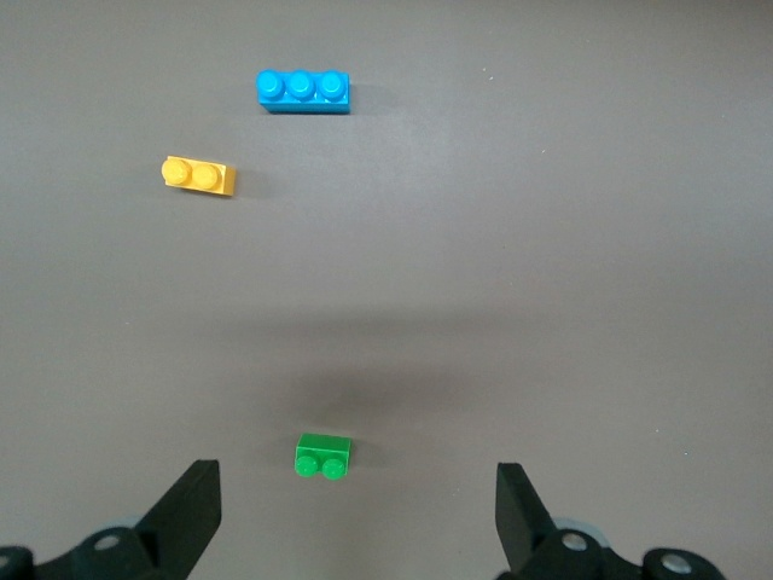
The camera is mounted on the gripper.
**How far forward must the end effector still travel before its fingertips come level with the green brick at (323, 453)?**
It's 383 millimetres.

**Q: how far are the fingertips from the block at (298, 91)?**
I'd put it at 415 millimetres.

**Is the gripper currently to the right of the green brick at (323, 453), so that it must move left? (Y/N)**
Y

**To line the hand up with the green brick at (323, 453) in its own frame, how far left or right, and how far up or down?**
The gripper should go 71 millimetres to the left and 162 millimetres down.

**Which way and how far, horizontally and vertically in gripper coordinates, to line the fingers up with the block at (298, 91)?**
To line the gripper up with the block at (298, 91) in its own frame, it should move 83 millimetres to the left and 240 millimetres up.

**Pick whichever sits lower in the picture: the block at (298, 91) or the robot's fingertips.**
In the picture, the robot's fingertips appear lower than the block at (298, 91).

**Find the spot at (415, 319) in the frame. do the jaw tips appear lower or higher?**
In the frame, the jaw tips appear lower than the spot at (415, 319).

